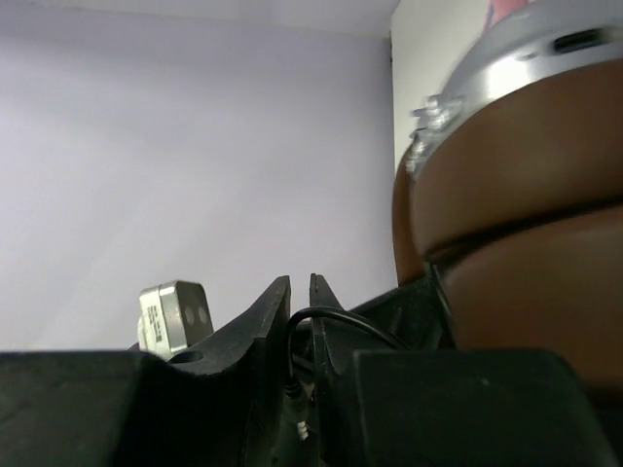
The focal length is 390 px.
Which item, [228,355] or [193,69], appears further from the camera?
[193,69]

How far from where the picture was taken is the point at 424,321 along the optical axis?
211 millimetres

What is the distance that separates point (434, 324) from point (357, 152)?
0.575 meters

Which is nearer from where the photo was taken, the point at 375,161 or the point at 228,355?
the point at 228,355

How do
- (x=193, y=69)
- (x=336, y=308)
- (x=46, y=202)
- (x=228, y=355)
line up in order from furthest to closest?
(x=193, y=69), (x=46, y=202), (x=336, y=308), (x=228, y=355)

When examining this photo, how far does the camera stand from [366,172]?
74.3 cm

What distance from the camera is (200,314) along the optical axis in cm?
23.9

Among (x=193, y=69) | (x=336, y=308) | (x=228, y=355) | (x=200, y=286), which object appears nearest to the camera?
(x=228, y=355)

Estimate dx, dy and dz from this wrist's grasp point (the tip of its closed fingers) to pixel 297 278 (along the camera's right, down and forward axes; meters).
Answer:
(-0.024, 0.058, 0.554)

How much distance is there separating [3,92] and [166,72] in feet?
0.893

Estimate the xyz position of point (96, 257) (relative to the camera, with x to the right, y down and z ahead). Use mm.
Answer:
(-370, 36, 653)

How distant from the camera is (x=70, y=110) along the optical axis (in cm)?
66.8

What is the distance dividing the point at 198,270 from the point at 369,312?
1.701 feet

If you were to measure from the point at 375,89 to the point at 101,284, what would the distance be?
0.623 meters

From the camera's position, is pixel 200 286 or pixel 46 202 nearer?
pixel 200 286

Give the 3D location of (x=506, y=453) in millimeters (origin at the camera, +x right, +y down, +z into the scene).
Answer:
(14, 16, 28)

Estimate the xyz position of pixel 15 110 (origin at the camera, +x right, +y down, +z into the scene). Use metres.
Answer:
(-0.512, -0.216, 0.652)

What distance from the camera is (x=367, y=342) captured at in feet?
0.273

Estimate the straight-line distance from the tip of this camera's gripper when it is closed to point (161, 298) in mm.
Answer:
105

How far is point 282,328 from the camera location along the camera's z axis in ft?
0.393

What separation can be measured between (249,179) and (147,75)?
26.7 centimetres

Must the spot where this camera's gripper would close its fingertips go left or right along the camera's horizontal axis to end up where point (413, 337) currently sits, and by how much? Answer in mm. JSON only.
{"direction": "right", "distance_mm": 60}

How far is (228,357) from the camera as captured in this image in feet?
0.244

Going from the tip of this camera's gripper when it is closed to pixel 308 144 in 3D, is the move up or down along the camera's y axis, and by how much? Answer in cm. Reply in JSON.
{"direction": "up", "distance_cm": 19.4}

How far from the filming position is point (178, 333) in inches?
8.27

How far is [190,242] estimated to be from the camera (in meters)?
0.681

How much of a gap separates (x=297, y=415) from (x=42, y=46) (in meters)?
0.798
